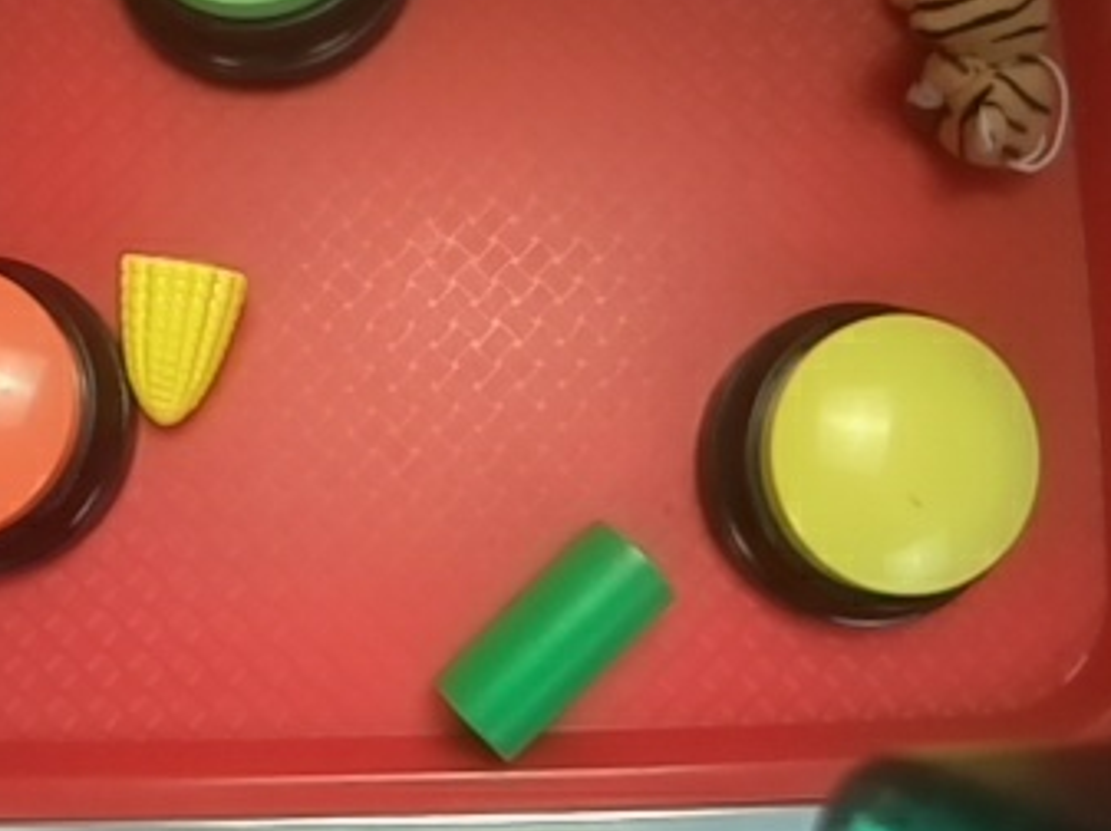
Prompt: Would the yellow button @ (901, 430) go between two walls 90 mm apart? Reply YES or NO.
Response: YES

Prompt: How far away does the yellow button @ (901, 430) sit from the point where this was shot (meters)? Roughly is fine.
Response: 0.26 m

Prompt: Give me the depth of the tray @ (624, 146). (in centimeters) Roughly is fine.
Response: 31 cm

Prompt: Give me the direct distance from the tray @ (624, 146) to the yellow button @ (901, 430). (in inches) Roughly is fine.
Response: 4 in

